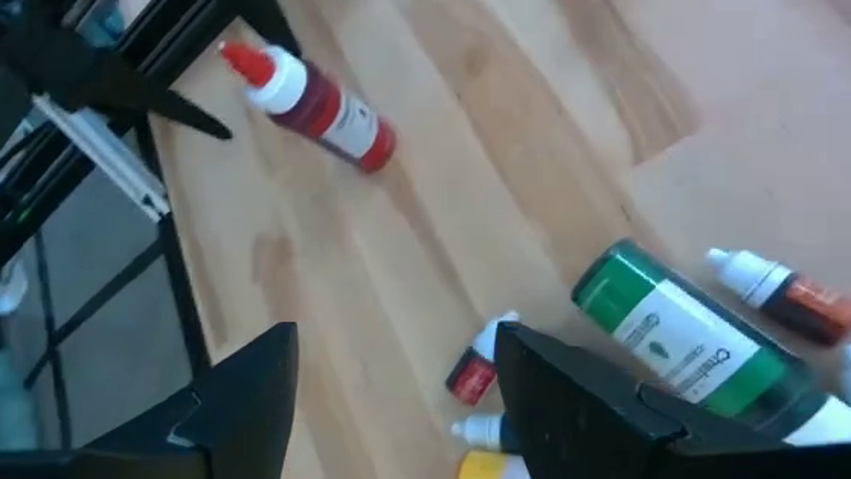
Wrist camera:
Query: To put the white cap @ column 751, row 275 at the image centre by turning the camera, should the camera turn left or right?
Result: Right.
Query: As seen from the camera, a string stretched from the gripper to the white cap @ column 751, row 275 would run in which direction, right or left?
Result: Right.
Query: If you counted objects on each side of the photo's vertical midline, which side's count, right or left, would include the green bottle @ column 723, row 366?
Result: Right.
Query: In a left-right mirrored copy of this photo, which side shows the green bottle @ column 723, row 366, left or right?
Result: Left.
